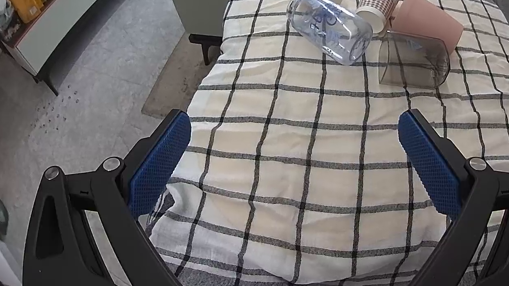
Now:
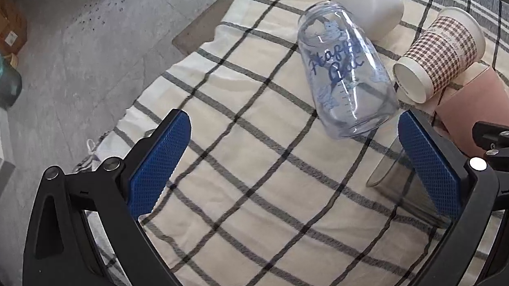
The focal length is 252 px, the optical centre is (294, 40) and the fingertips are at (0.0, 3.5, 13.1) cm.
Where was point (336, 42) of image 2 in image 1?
[320, 9]
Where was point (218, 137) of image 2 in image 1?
[271, 104]
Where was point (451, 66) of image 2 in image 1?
[389, 3]
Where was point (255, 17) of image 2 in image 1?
[248, 27]
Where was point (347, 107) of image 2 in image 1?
[341, 49]
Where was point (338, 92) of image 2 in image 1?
[330, 44]
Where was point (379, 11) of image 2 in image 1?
out of view
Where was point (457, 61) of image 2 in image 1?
[392, 1]
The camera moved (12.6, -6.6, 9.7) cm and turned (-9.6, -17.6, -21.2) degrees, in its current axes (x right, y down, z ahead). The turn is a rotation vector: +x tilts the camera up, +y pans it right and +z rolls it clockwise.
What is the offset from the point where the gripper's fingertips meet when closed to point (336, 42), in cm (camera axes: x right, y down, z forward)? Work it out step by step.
Same point in image 1: (320, 9)
Lens distortion: small
Without the rotation = (320, 9) rotated by (9.6, 17.6, 21.2) degrees = (424, -11)
Disparity in x = 424 - 336 = 88 px
Pixels from centre = 424 - 294 = 130 px
Depth = (focal length × move right - pixels from centre × move ahead) / disparity = (252 × 12.6 - 130 × 9.7) / 88 = (3175.2 - 1261) / 88 = 1914.2 / 88 = 21.8 cm
Right of the camera = (x - centre x) × depth / focal length = (336 - 294) × 21.8 / 252 = 3.6 cm
Down from the camera = (y - centre y) × depth / focal length = (42 - 40) × 21.8 / 252 = 0.2 cm
Offset = (right, down, depth) - fingertips = (3.6, 0.2, 21.8) - (0.0, 3.5, 13.1) = (3.6, -3.3, 8.7) cm
Between the fingers? no
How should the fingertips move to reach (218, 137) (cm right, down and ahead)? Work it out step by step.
Same point in image 1: (271, 104)
Lens distortion: large, but it mostly cancels out here
Without the rotation = (271, 104) rotated by (9.6, 17.6, 21.2) degrees = (334, 63)
Disparity in x = 334 - 218 = 116 px
Pixels from centre = 334 - 294 = 40 px
Depth = (focal length × move right - pixels from centre × move ahead) / disparity = (252 × 12.6 - 40 × 9.7) / 116 = (3175.2 - 388) / 116 = 2787.2 / 116 = 24.0 cm
Right of the camera ≈ -7.9 cm
Down from the camera ≈ 10.1 cm
Offset = (right, down, depth) - fingertips = (-7.9, 10.1, 24.0) - (0.0, 3.5, 13.1) = (-7.9, 6.6, 10.9) cm
Between the fingers? no
